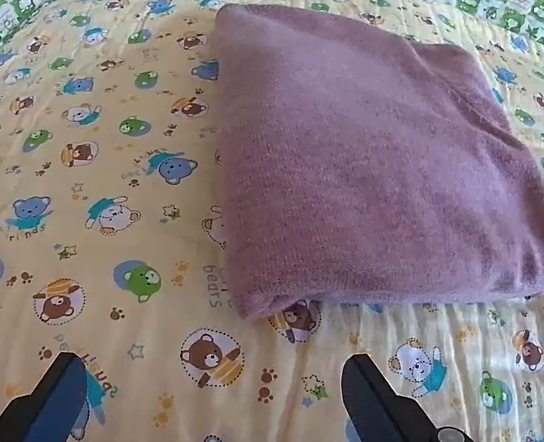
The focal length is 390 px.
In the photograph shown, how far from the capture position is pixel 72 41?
38.9 cm

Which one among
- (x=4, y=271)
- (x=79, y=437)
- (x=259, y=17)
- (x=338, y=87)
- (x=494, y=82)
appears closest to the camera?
(x=79, y=437)

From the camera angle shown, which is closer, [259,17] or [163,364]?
[163,364]

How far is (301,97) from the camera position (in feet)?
0.768

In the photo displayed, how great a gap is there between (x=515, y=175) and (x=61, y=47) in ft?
1.558

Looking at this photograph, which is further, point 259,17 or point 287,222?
point 259,17

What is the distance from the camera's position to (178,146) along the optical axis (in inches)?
11.40

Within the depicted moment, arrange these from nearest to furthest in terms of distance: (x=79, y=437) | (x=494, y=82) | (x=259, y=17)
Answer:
(x=79, y=437)
(x=259, y=17)
(x=494, y=82)

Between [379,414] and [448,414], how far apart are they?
0.126 metres

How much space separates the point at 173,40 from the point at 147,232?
259mm

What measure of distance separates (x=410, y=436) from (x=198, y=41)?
1.344 ft

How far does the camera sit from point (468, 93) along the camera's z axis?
275mm

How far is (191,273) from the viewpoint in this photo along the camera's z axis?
8.67 inches

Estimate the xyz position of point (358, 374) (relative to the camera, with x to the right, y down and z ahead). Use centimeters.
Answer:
(2.8, 4.7, 11.2)

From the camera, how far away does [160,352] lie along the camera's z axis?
0.616 ft

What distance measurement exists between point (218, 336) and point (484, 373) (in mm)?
164

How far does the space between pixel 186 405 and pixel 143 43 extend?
1.239 feet

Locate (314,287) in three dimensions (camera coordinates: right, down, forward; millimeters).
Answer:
(20, 30, 177)

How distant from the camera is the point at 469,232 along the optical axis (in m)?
0.196

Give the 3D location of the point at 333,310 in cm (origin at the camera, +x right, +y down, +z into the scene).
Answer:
(3.6, 5.0, 21.6)

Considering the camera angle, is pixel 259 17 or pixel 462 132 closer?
pixel 462 132

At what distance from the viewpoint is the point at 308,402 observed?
17.9cm

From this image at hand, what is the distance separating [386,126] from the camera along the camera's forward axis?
229mm
